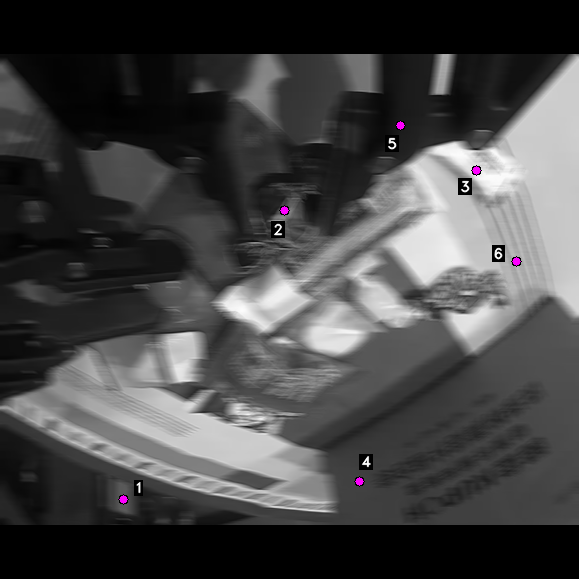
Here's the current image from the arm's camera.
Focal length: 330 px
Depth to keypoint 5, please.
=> 64 millimetres
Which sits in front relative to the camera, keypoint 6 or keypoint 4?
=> keypoint 6
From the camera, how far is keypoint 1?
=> 453 millimetres
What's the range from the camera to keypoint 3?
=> 119 millimetres
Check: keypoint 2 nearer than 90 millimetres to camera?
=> nope
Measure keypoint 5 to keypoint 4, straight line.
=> 239 millimetres
